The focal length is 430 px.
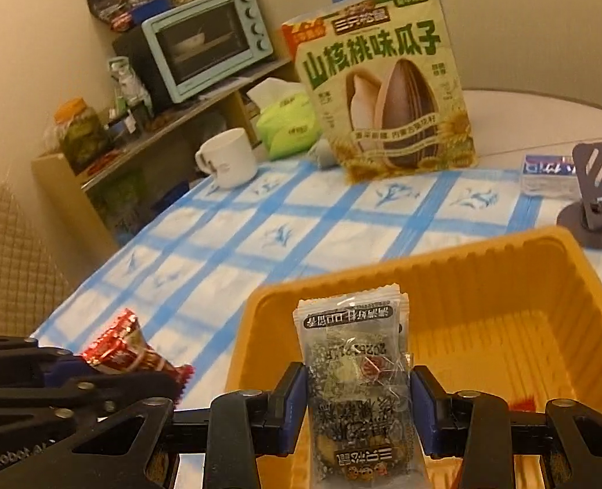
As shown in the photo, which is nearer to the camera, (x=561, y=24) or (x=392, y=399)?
(x=392, y=399)

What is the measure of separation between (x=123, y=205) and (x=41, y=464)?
156.3 cm

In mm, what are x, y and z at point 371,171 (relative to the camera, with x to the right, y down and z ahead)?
(98, -103, 605)

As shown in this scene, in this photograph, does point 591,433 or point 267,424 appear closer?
point 591,433

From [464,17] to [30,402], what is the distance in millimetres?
1234

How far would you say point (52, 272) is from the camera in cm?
116.3

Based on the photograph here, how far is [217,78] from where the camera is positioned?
1.382 m

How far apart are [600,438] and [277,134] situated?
29.72 inches

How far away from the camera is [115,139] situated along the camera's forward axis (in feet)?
4.012

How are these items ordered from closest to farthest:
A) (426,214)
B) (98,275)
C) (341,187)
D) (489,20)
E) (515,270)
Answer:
(515,270) → (426,214) → (341,187) → (98,275) → (489,20)

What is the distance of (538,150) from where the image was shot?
1.763 feet

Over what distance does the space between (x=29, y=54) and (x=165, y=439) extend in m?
1.581

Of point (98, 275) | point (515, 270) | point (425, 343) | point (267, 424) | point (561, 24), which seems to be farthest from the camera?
point (561, 24)

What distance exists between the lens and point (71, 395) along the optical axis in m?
0.132

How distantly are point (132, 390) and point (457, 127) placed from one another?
0.504 m

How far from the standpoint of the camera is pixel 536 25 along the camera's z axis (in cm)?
89.3

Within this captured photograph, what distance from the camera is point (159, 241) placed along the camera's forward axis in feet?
2.305

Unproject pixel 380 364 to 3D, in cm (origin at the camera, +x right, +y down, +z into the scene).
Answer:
(2.5, 3.9, 13.6)

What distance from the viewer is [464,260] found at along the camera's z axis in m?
0.327

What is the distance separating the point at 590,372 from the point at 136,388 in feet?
0.915

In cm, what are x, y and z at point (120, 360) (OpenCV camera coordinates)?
(-8.8, 5.3, 19.0)

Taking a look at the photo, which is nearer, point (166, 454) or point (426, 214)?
point (166, 454)

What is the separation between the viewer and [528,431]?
0.076 metres
